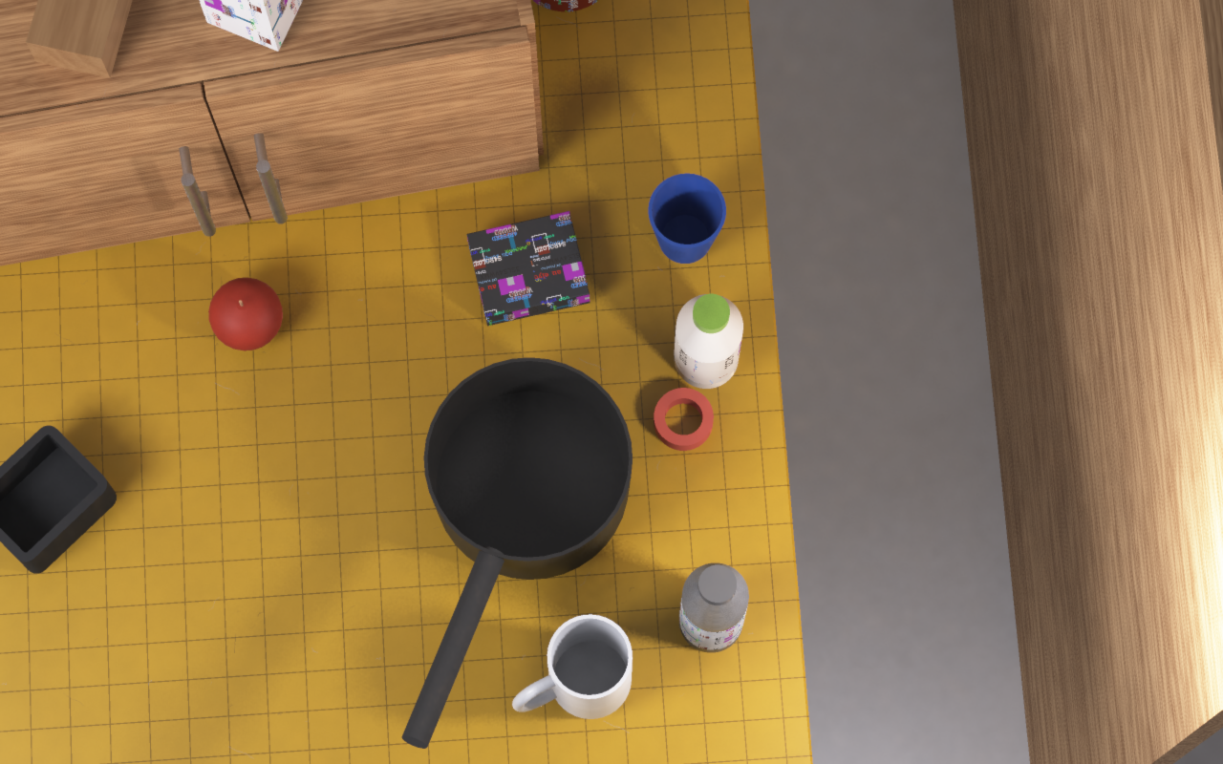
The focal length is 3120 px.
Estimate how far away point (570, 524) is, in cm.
262.0
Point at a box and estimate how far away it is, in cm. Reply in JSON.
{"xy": [528, 268], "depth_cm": 264.8}
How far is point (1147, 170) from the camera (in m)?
2.46
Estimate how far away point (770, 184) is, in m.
3.48
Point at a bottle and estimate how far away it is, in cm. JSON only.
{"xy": [713, 607], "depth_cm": 245.8}
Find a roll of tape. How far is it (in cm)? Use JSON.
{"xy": [689, 399], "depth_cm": 263.3}
